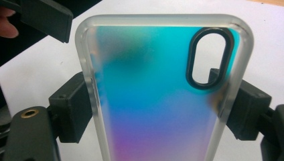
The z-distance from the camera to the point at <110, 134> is 9 cm.
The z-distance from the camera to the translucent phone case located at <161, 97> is 8 cm.
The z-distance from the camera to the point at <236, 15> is 29 cm.
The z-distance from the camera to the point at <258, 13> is 28 cm.
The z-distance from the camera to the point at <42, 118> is 6 cm.
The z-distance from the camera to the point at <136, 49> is 7 cm.
